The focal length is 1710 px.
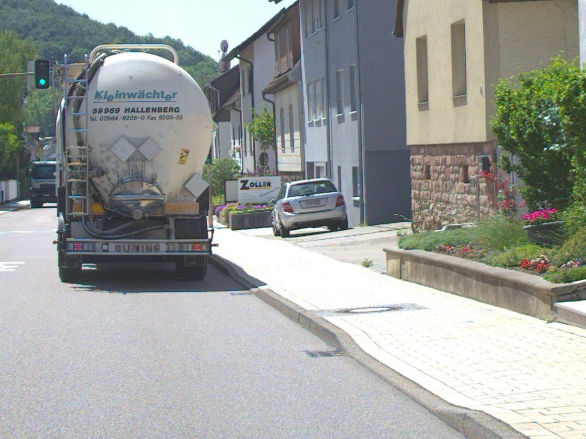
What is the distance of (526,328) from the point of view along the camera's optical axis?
1576 cm

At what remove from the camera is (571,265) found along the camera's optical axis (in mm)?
18133

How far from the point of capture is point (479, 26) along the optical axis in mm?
32148

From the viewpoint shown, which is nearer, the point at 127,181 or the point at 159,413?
the point at 159,413

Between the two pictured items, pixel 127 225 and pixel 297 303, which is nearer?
pixel 297 303

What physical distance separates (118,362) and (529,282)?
4.52 m

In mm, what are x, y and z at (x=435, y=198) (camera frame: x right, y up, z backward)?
(3039, 453, -36571)

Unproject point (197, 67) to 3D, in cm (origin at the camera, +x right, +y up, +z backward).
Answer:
(-151, 241, -2712)

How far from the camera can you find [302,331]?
1825 cm

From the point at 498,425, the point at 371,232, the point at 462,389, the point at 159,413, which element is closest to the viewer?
the point at 498,425

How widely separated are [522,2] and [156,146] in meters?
7.22

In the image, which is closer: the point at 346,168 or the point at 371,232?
the point at 371,232

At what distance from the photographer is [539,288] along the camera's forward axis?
16890 millimetres

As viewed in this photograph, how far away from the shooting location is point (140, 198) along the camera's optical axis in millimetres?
26217

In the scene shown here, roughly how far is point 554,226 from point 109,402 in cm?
849

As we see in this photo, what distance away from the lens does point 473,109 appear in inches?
1252

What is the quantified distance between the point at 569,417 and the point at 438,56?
2631cm

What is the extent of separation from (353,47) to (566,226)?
99.1ft

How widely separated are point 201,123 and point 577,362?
47.3 ft

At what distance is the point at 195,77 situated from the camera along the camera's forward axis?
1058 inches

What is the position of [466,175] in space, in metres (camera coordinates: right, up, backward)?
(3.34, 0.84, -32.99)

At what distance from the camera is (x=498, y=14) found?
29.5 metres

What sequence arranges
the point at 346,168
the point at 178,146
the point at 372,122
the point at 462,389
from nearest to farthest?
the point at 462,389
the point at 178,146
the point at 372,122
the point at 346,168
